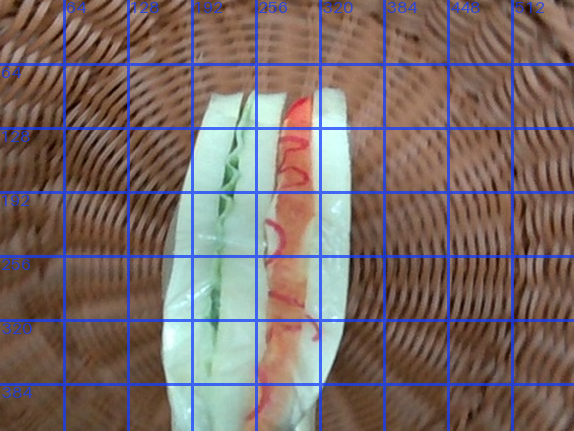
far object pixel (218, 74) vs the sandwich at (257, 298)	pixel (218, 74)
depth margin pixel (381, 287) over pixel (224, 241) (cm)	9.7
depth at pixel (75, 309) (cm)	25.8
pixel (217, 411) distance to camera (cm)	12.9
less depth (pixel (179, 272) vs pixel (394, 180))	pixel (179, 272)
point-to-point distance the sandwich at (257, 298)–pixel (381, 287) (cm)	11.5
